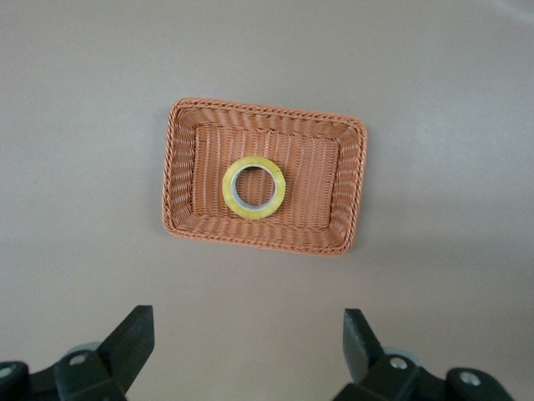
<question>Can you estimate how wide the tape actually is? [millimeters]</question>
<answer>113mm</answer>
<question>Does the width of the brown wicker basket exceed 100mm?</question>
<answer>yep</answer>
<question>How far off is the brown wicker basket at pixel (318, 148) from the tape at pixel (253, 212)? [millimeters]</question>
<answer>174mm</answer>
